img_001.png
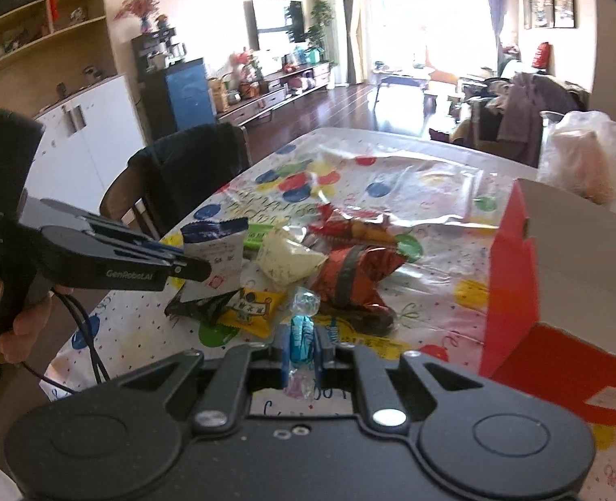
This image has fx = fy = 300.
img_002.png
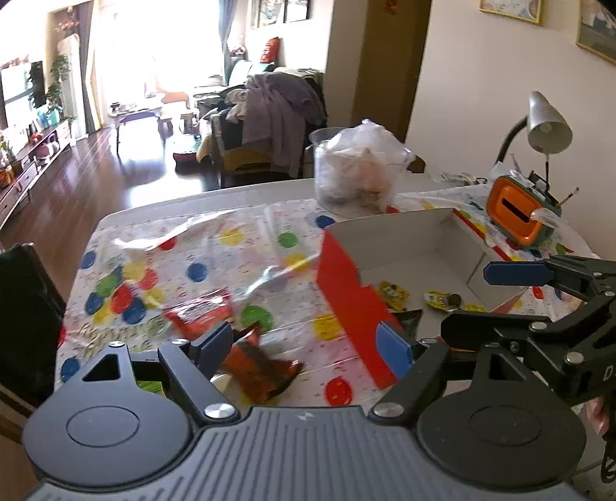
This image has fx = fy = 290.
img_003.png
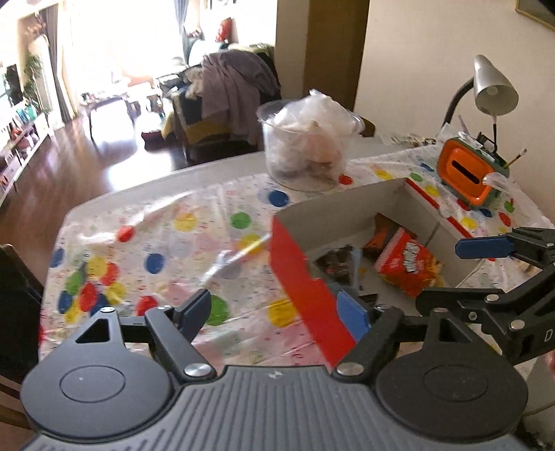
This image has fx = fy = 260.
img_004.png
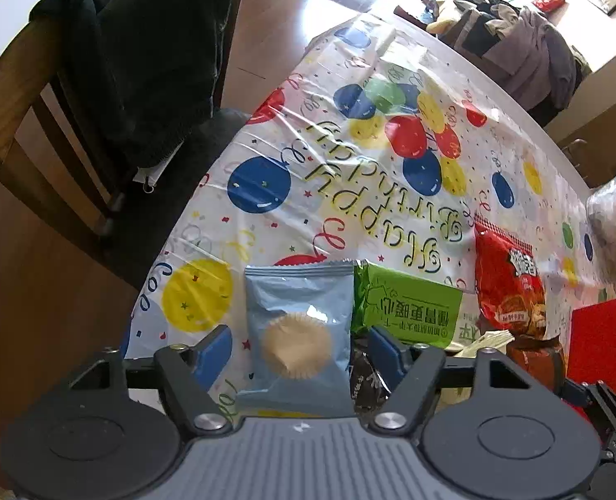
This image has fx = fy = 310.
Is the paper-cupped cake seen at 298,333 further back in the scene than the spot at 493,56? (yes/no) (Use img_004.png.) no
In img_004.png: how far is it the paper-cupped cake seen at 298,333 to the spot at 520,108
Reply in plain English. Roughly 55.9 cm in a straight line.
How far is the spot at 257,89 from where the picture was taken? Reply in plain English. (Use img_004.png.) Around 127.4 cm.
